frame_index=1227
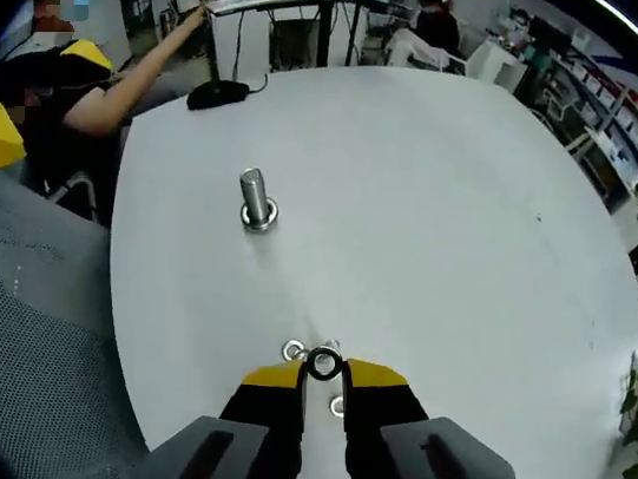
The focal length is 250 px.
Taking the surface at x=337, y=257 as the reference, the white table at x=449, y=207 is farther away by 5 cm.
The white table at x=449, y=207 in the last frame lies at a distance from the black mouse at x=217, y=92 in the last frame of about 40 cm.
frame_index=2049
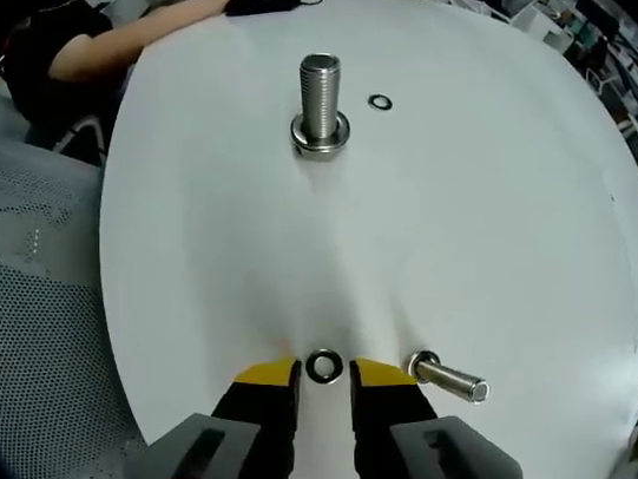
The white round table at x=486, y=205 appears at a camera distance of 15 cm.
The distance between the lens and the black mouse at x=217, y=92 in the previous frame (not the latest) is 35 cm.
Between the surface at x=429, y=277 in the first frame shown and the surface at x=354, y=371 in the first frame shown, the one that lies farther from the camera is the surface at x=429, y=277 in the first frame shown.
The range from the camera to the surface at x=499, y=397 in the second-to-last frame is 17 cm.
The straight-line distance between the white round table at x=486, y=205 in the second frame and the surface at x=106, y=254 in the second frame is 28 cm.
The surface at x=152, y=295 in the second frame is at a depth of 13 cm.
